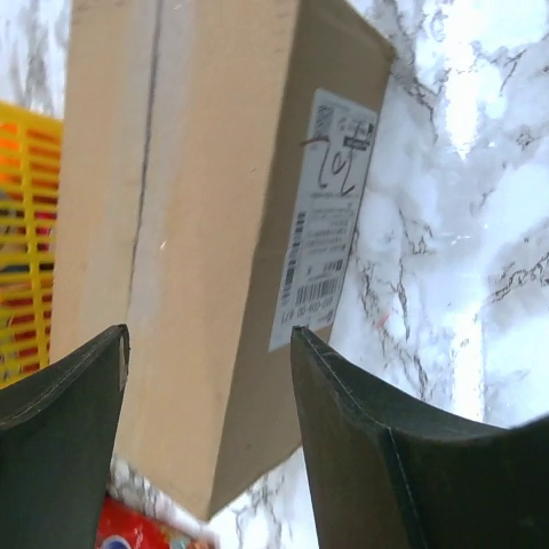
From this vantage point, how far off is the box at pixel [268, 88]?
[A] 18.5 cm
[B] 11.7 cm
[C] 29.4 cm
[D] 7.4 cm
A

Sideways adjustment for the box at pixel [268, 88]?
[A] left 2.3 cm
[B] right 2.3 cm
B

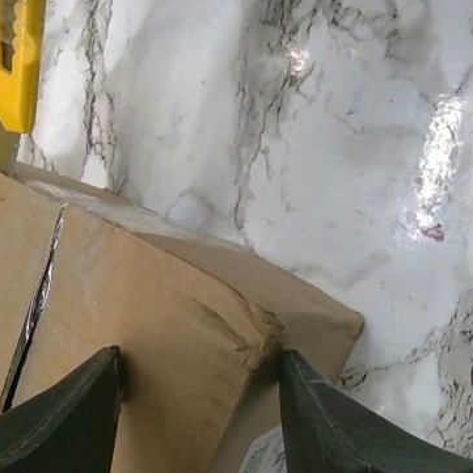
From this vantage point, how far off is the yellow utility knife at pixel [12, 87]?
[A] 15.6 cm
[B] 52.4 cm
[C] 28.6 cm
A

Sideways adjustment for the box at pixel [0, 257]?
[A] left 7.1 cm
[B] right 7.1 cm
A

